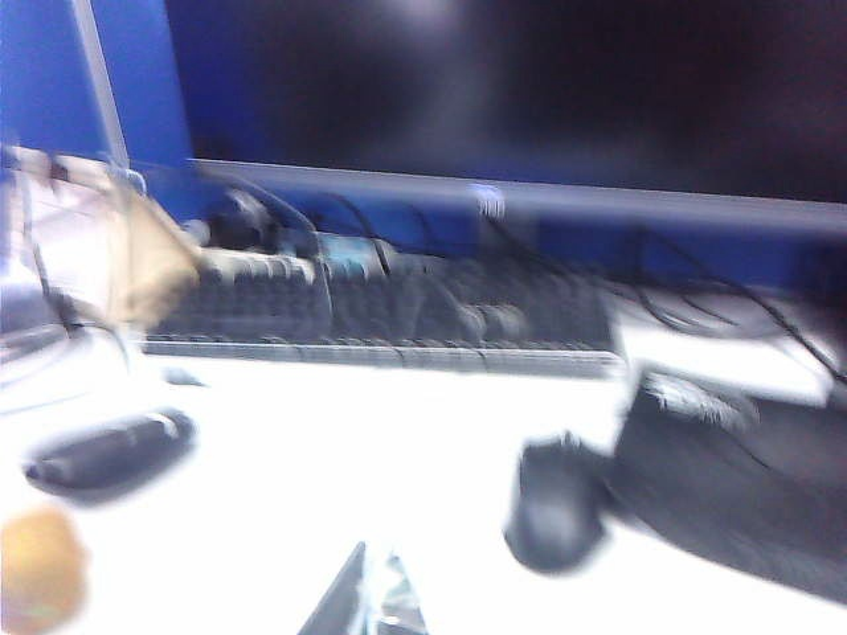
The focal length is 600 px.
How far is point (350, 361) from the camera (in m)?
0.533
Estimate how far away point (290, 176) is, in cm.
58.1
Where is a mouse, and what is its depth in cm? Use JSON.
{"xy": [553, 528], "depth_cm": 34.7}
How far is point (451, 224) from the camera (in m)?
0.672
